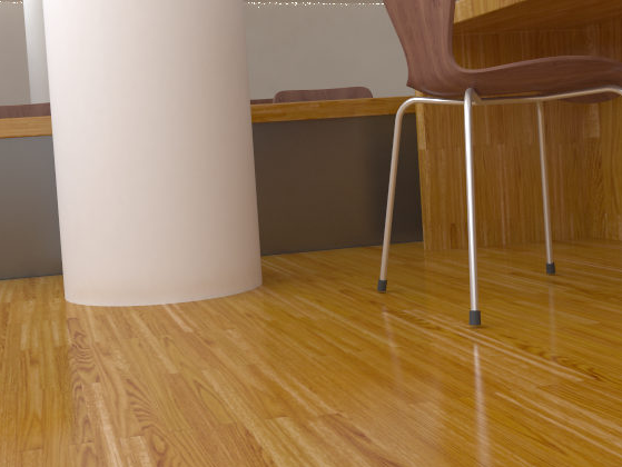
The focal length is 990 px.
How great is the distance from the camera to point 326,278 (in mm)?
2166

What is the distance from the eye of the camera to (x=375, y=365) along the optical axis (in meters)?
1.32

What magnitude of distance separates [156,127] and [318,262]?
685 millimetres

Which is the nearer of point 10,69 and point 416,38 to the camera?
point 416,38

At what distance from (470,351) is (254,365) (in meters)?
0.30

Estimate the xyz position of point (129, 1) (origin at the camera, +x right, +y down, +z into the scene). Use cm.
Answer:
(-35, -45, 189)

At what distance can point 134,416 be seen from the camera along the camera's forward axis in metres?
1.13

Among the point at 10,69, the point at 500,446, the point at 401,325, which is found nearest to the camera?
the point at 500,446

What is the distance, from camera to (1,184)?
2481 millimetres

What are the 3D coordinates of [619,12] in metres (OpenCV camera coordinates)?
(0.71, -0.51, 2.31)

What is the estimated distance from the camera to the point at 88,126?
1.93 meters

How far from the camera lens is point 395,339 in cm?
148

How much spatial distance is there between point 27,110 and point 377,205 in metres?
1.35

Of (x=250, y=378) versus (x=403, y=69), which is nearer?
(x=250, y=378)

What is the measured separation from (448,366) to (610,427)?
315mm

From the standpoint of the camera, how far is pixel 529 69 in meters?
1.55

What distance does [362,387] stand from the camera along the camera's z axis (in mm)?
1207

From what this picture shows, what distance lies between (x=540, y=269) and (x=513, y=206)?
523 mm

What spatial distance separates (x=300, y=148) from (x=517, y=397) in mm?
1644

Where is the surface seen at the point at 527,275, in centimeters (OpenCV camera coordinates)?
(44, 8, 204)

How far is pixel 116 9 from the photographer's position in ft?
6.19

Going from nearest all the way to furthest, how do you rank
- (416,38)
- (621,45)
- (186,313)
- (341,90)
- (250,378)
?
(250,378) → (416,38) → (186,313) → (621,45) → (341,90)

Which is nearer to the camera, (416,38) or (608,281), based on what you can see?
(416,38)
